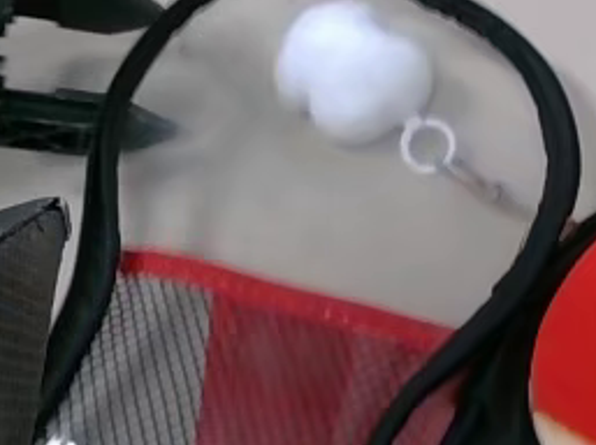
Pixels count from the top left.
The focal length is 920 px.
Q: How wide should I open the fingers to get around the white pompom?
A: To fit around the white pompom, the fingers should spread 6.1 centimeters.
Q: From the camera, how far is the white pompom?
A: From where the picture was taken, the white pompom is about 36.5 centimeters away.
